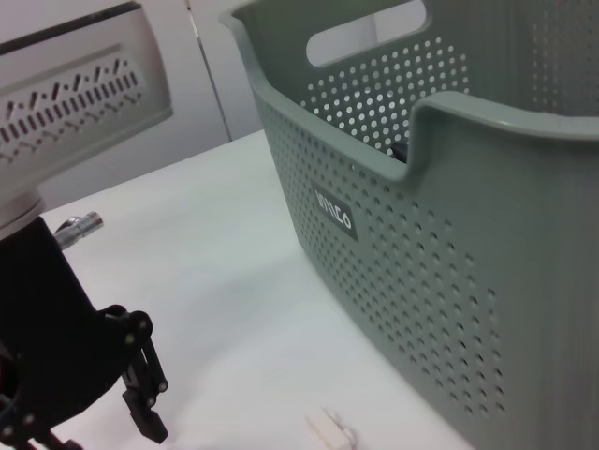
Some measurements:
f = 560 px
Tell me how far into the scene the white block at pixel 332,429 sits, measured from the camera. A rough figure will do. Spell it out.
thirty-one centimetres
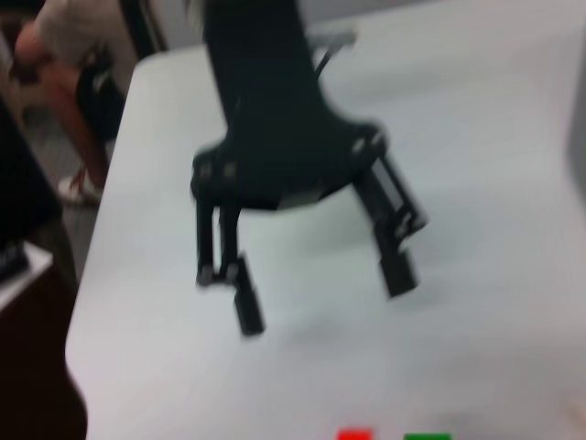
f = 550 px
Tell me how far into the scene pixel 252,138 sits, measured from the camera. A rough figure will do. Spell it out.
twenty-four centimetres
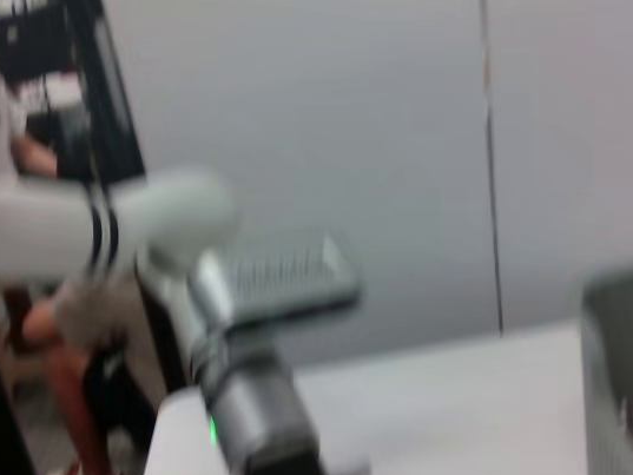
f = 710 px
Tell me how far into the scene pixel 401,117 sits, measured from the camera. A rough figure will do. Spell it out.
seventy-six centimetres
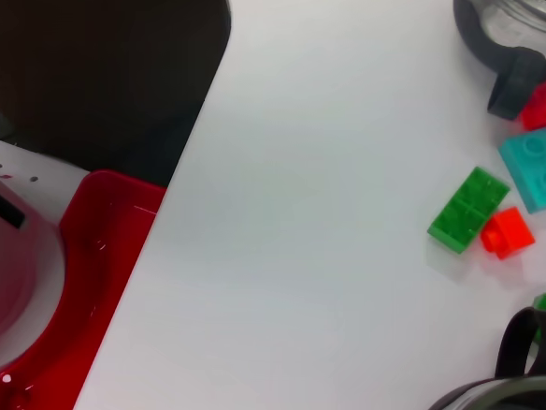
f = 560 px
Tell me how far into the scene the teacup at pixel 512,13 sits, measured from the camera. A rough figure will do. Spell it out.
twenty-one centimetres
